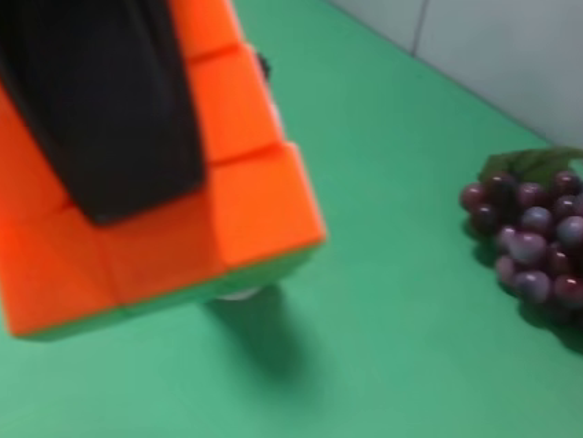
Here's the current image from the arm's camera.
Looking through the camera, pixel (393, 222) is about 483 mm away.
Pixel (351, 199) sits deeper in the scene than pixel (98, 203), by 349 mm.
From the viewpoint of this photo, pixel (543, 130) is 535 mm away.
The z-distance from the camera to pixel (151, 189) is 144 mm.
